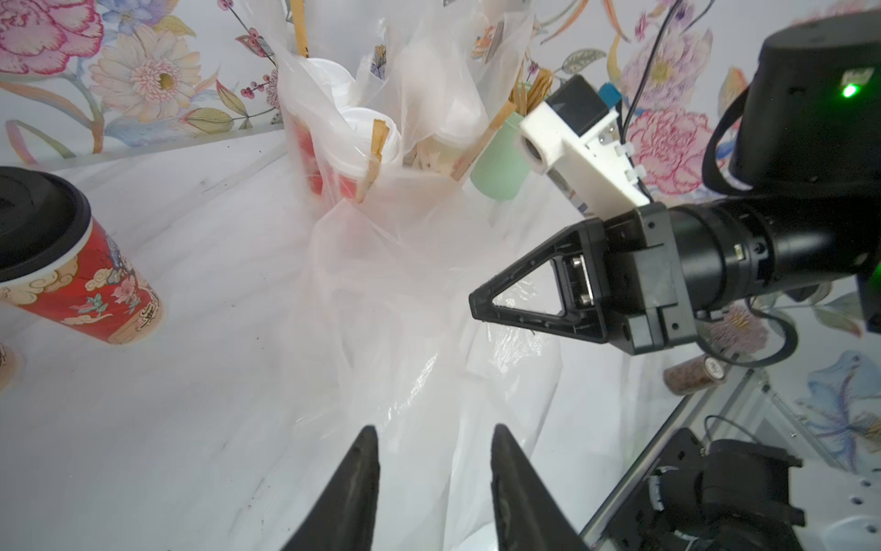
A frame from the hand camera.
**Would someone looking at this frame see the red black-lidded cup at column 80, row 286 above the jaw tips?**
Yes.

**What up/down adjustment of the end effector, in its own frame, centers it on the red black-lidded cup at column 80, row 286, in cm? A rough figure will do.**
4 cm down.

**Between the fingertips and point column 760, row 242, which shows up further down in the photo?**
The fingertips.

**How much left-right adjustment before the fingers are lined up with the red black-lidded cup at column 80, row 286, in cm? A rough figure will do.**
28 cm left.

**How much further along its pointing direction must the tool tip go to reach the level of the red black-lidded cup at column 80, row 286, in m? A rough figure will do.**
0.15 m.

